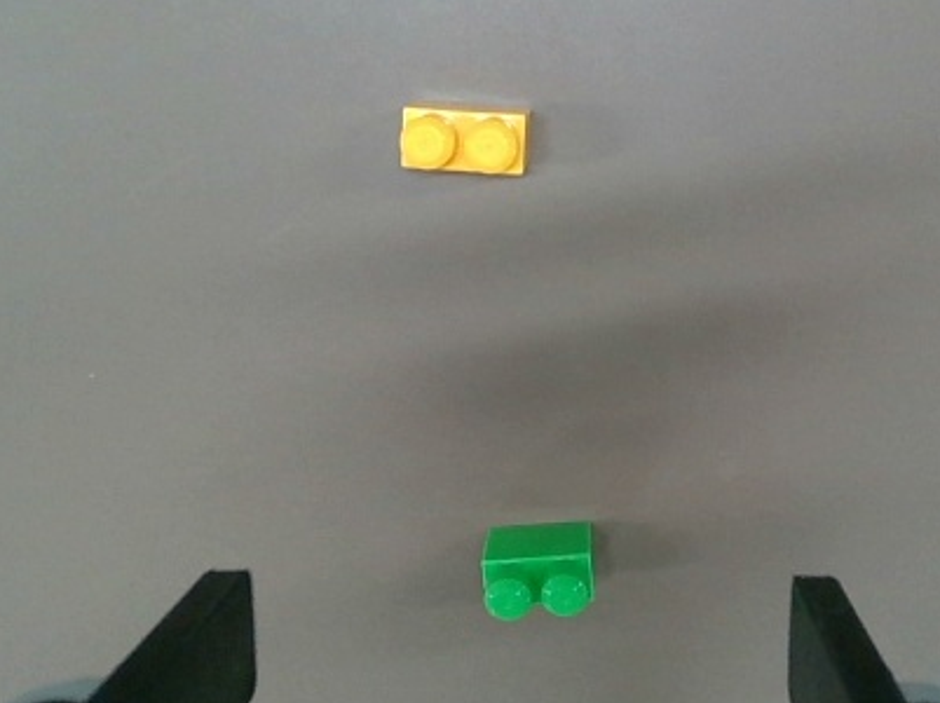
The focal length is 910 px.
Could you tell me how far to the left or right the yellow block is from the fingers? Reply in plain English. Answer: For the fingers to line up with the yellow block, the hand should shift 4.3 cm left.
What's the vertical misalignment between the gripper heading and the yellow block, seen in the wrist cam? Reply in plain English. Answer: In the gripper frame, the vertical correction needed to align with the yellow block is 9.1 cm up.
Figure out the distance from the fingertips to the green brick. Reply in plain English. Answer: The straight-line distance between the gripper tips and the green brick is 37.1 cm.
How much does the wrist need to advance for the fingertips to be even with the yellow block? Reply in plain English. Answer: The along-axis distance from the fingertips to the yellow block works out to 30.4 cm.
